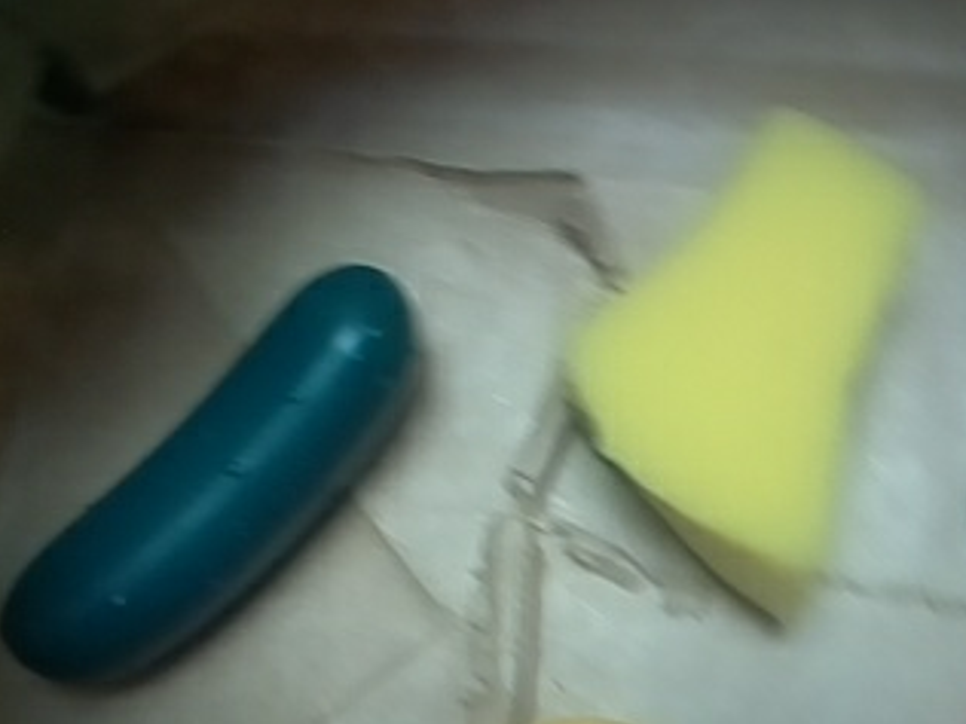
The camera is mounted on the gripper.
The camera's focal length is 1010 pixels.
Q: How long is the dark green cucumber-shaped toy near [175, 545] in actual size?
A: 7.3 centimetres
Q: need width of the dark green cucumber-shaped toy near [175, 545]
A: 2.3 centimetres
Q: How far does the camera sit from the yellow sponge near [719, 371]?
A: 14.5 centimetres
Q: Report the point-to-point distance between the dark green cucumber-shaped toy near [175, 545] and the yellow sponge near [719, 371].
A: 7.9 centimetres
